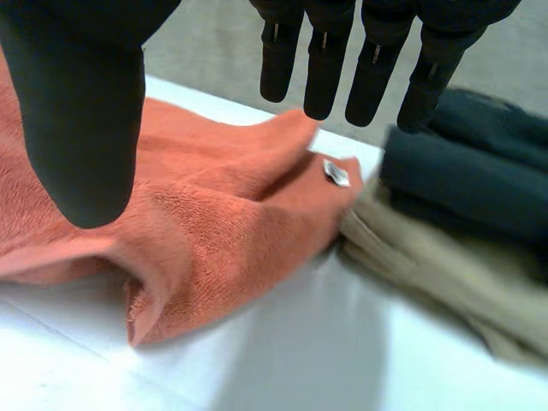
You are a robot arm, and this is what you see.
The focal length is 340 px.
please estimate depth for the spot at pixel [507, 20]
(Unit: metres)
0.479m
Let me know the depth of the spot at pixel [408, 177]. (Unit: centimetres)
19.6cm
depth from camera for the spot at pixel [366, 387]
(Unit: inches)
7.0in
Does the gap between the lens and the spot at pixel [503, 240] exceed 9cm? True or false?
true
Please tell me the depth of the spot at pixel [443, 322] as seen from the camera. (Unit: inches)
9.1in
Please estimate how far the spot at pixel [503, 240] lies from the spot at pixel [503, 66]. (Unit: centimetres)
42.7cm
